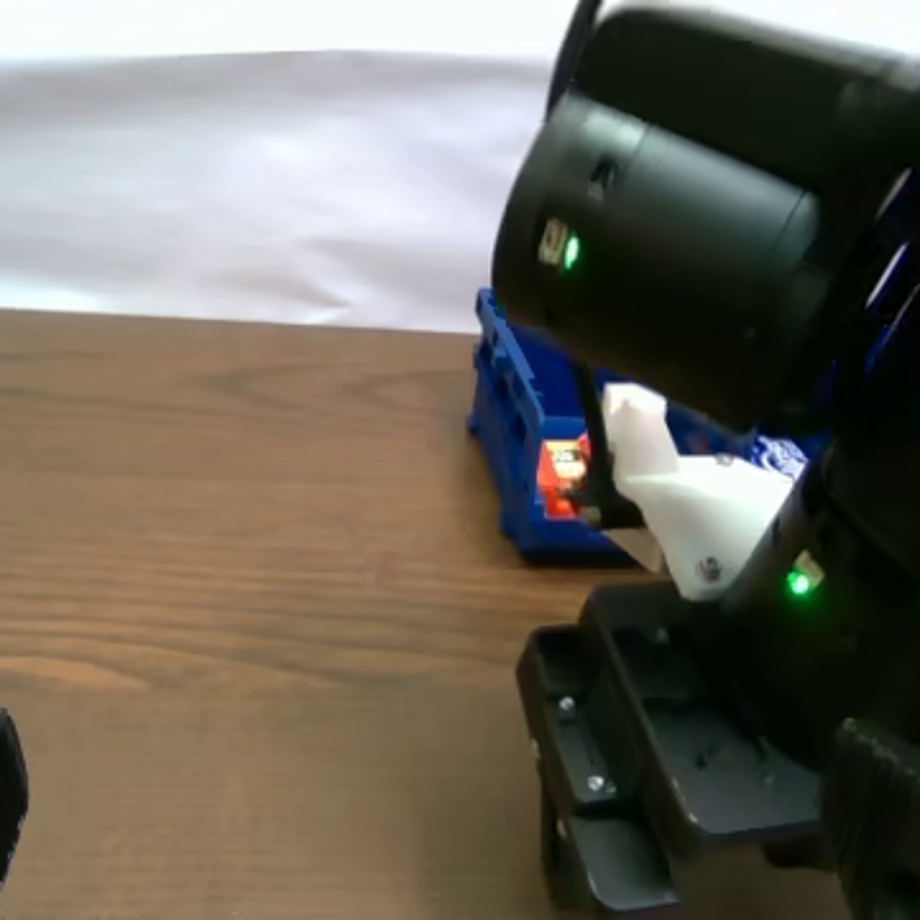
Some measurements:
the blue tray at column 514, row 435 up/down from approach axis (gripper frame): down 3.6 inches
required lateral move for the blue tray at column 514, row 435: right
